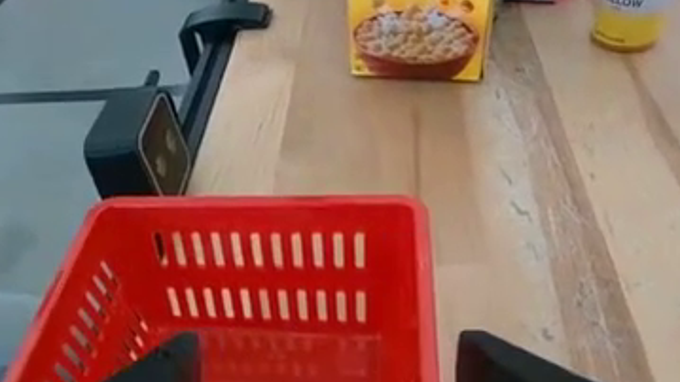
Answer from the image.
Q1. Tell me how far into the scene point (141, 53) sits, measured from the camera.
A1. around 218.0 centimeters

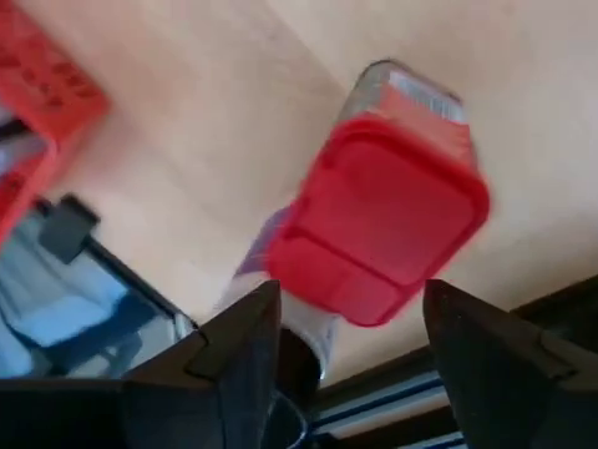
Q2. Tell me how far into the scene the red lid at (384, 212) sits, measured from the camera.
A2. around 10.8 centimeters

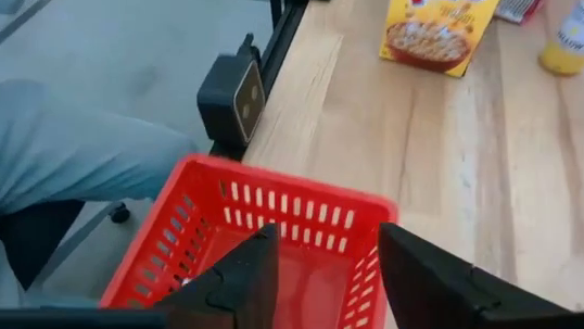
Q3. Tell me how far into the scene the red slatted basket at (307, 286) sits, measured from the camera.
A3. around 19.7 centimeters

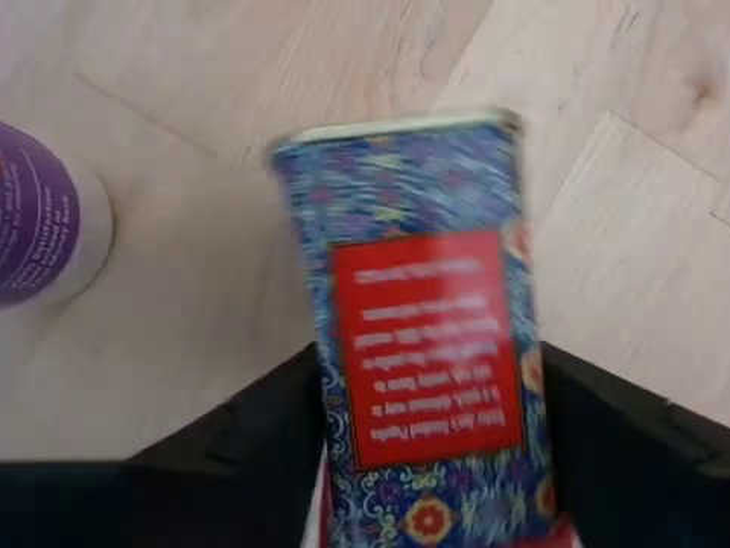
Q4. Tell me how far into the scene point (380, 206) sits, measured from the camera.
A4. around 7.4 centimeters

